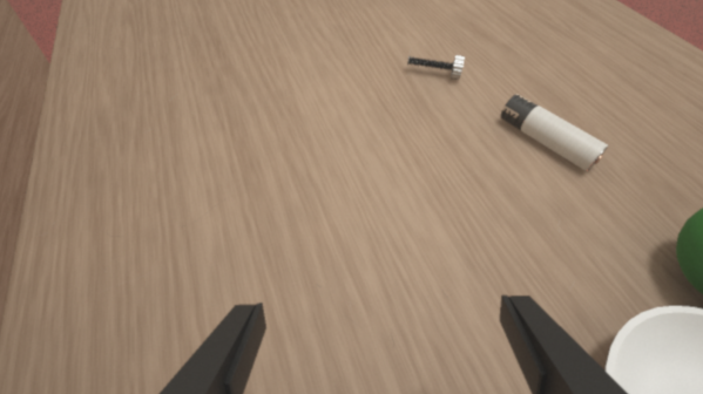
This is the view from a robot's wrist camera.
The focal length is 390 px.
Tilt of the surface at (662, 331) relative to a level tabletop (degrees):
50 degrees
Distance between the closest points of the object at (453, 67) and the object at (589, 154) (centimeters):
5 cm
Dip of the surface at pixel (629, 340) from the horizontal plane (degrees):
54 degrees
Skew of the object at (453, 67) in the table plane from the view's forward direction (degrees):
77 degrees
